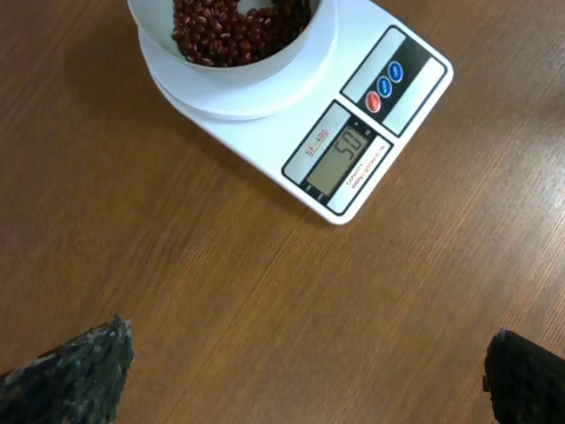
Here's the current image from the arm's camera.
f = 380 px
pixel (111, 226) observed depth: 30.8 cm
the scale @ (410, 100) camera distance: 28.0 cm
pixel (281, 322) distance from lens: 28.7 cm
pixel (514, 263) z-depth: 27.6 cm
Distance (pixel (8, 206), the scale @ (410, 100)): 32.3 cm
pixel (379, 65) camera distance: 28.1 cm
